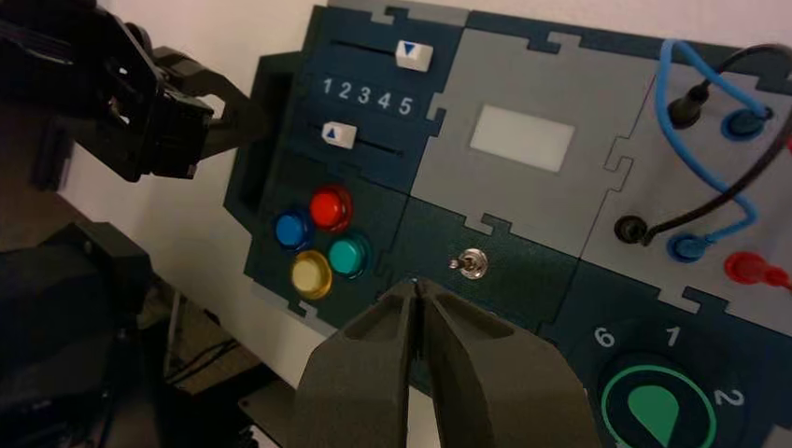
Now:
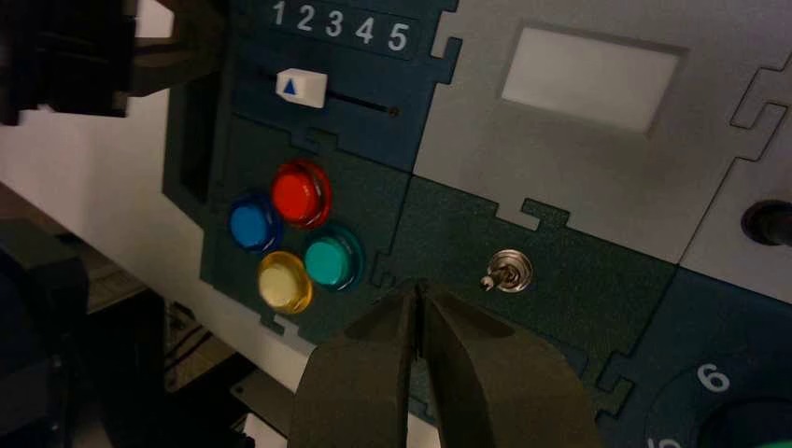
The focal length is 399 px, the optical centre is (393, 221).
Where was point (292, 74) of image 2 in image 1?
[333, 125]
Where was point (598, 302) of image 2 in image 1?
[530, 285]
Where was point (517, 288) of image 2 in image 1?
[477, 276]
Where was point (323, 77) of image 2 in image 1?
[354, 128]
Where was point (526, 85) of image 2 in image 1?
[485, 140]
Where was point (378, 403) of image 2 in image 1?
on the gripper
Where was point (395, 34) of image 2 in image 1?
[404, 104]
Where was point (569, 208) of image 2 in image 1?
[511, 220]
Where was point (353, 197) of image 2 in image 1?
[367, 211]
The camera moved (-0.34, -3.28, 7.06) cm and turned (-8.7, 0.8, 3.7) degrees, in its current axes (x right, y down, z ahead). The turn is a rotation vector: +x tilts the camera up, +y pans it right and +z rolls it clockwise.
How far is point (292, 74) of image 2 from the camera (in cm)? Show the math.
Match in image 1: (333, 125)
Lens distortion: small
Without the rotation = (333, 125) rotated by (8.7, -0.8, -3.7) degrees = (316, 62)
Parallax in x = 316 - 292 = 24 px
Pixels from centre = 316 - 393 = -77 px
Depth = (focal length * move right - pixels from centre * move ahead) / parallax = (399 * (-0.34) - (-77) * 7.06) / 24 = (-135.66 - (-543.62)) / 24 = 407.96 / 24 = 17.0 cm
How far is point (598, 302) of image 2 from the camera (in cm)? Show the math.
Match in image 1: (530, 285)
Lens distortion: small
Without the rotation = (530, 285) rotated by (8.7, -0.8, -3.7) degrees = (524, 215)
Parallax in y = 215 - 302 = -87 px
Pixels from centre = 215 - 221 = -6 px
Depth = (focal length * move down - pixels from centre * move ahead) / parallax = (399 * (-3.28) - (-6) * 7.06) / (-87) = (-1308.72 - (-42.36)) / (-87) = -1266.36 / (-87) = 14.6 cm
